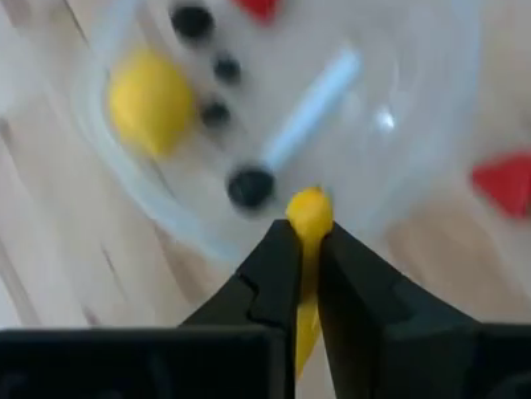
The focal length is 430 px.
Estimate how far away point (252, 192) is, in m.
0.23
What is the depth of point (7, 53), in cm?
28.9
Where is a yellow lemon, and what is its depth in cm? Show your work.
Location: (150, 93)
Opposite edges: (113, 71), (186, 132)
Size in pixels = √((186 − 113)² + (132 − 71)²) = 95 px
Real size ≈ 5.0 cm
Distance = focal length × real size / size in pixels = 430 × 5.0 / 95 = 22.6 cm
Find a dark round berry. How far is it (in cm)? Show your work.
Location: (250, 180)
Opposite edges: (228, 188), (273, 188)
Size in pixels = 273 − 228 = 45 px
Real size ≈ 2.5 cm
Distance = focal length × real size / size in pixels = 430 × 2.5 / 45 = 23.9 cm
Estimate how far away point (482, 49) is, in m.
0.23
